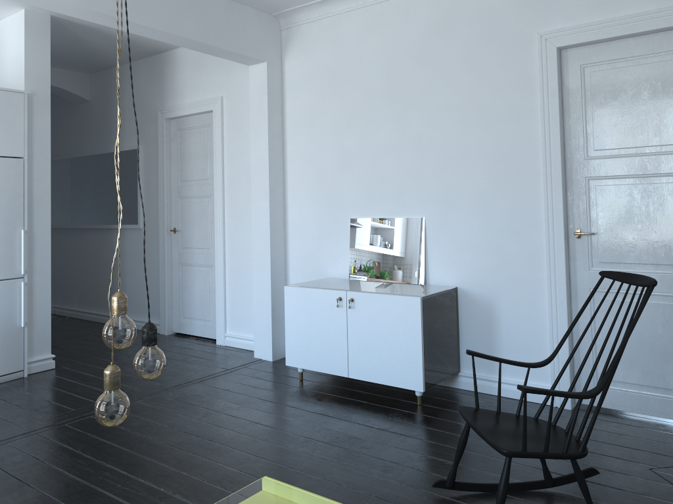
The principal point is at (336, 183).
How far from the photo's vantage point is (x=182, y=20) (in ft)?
14.6

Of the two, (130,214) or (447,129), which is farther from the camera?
(130,214)

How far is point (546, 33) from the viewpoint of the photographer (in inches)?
151

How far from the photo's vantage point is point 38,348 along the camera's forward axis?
4.91 metres

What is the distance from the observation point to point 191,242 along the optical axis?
20.1 feet

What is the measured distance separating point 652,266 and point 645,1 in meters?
1.62

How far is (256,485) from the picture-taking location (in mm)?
6941

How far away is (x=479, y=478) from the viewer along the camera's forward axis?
2.80 metres

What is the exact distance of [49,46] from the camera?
16.8ft

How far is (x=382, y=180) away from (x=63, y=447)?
280cm

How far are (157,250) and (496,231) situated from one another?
12.8 ft

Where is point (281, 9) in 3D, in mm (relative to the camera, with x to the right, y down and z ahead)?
(-486, -1541, 5130)

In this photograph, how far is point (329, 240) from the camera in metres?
4.95

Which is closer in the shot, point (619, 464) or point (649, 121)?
point (619, 464)

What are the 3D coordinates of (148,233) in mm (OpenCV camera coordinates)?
(-2111, 573, 6509)

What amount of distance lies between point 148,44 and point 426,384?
260 inches

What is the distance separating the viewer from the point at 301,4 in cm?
502

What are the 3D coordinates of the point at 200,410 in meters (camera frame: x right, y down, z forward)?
(-0.90, 1.52, 3.86)

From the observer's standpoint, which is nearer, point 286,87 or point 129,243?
point 286,87

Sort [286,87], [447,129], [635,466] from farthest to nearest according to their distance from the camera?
[286,87], [447,129], [635,466]

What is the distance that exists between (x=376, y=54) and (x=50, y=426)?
3499 mm

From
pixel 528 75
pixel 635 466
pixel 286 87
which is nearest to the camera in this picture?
pixel 635 466

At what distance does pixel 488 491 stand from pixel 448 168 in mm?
2234
